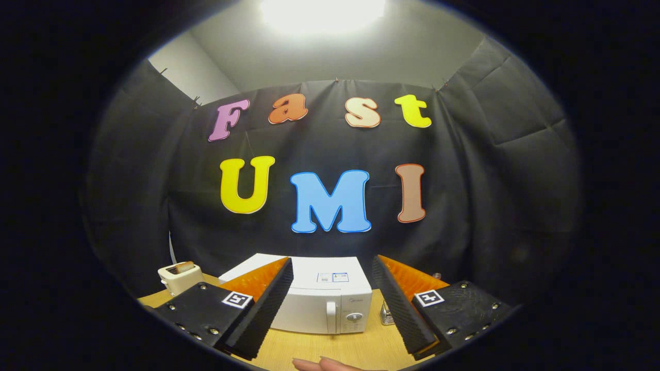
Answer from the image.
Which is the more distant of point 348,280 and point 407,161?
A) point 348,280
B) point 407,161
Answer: B)
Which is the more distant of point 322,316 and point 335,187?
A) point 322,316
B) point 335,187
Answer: B)
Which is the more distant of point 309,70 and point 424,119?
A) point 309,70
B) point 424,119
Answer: A)
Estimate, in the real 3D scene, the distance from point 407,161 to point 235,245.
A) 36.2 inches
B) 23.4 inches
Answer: A)
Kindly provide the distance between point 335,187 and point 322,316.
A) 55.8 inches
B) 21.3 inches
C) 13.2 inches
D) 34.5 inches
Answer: B)
